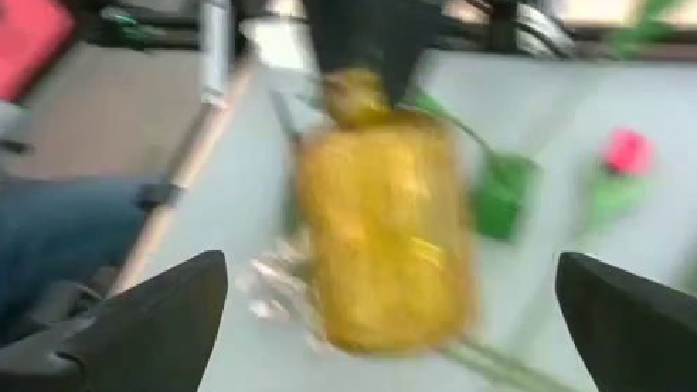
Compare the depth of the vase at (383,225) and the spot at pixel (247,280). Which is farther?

spot at pixel (247,280)

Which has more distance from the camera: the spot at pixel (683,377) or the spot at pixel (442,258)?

spot at pixel (442,258)

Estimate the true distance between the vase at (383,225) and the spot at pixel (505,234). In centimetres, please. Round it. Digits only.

31

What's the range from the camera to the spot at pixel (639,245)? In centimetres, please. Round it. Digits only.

42

